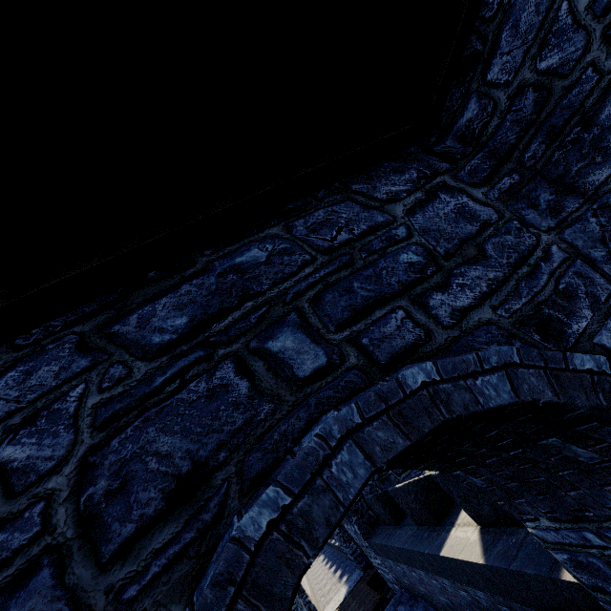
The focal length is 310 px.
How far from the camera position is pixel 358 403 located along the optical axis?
4.74 ft

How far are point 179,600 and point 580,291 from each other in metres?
2.75

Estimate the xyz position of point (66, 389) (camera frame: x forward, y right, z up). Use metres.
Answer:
(1.52, -1.19, -0.42)

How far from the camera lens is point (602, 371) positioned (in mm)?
1599

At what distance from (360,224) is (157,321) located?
5.18 feet

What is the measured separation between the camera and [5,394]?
149 cm

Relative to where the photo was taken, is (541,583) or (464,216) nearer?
(464,216)

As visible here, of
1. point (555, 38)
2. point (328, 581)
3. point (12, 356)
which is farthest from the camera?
point (328, 581)

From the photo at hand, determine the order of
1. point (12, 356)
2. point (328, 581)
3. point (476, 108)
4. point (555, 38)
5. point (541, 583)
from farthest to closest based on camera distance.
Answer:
point (328, 581), point (541, 583), point (476, 108), point (555, 38), point (12, 356)

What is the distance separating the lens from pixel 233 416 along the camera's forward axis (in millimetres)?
1476

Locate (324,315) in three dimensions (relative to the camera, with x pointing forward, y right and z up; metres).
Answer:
(1.84, 0.11, -0.06)

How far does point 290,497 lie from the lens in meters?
1.21

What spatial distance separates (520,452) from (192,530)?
7.32 ft

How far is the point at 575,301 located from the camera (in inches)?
78.8

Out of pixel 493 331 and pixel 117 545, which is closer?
pixel 117 545

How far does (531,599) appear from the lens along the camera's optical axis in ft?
12.1

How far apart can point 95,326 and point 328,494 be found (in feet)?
4.98

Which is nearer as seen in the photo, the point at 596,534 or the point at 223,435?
the point at 223,435

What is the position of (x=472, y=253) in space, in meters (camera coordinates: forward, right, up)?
(2.22, 1.21, 0.38)

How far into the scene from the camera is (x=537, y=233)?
7.84ft

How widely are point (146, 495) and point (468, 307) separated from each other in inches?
77.7

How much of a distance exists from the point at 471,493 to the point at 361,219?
476 centimetres

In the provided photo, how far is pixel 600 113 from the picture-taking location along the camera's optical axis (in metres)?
2.29
